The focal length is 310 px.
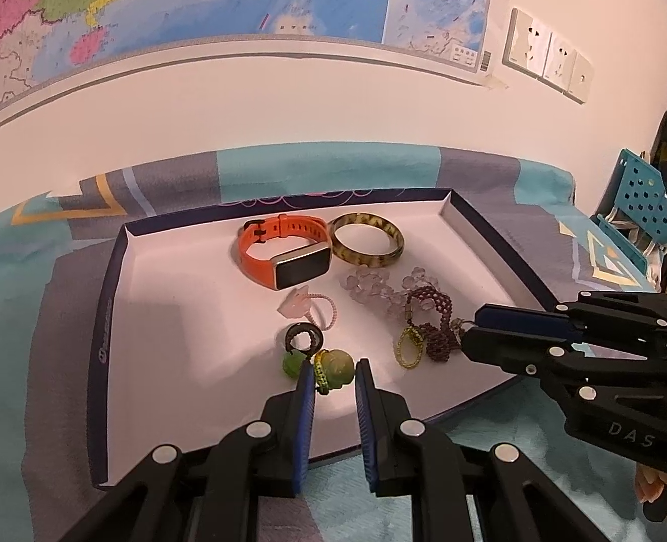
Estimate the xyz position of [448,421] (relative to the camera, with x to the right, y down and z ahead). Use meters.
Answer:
(0.065, 0.083, 0.150)

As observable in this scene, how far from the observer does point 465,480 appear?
0.060 meters

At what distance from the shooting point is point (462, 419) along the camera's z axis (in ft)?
0.497

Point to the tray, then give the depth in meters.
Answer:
[101, 318], 0.139 meters

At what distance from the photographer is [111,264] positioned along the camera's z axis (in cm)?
16.8

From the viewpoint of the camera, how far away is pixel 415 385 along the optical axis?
0.165m

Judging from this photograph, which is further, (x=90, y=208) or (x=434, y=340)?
(x=90, y=208)

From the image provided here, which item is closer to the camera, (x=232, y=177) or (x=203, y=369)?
(x=203, y=369)

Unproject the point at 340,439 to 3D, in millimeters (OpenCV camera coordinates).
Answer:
(3, 83, 138)

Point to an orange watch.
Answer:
(282,255)

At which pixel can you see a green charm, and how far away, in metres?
(337,363), 0.121 metres

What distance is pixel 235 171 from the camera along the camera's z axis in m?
0.272

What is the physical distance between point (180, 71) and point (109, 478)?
11.61 inches

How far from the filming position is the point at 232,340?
0.566 ft

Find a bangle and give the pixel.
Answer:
(368,238)

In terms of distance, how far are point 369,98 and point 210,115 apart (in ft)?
0.527

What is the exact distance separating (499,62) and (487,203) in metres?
0.197

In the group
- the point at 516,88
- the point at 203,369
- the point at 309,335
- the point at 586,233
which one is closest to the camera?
the point at 203,369

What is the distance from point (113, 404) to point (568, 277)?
398 mm

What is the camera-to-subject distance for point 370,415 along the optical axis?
0.275 feet

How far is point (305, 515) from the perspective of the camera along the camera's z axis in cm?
10.9
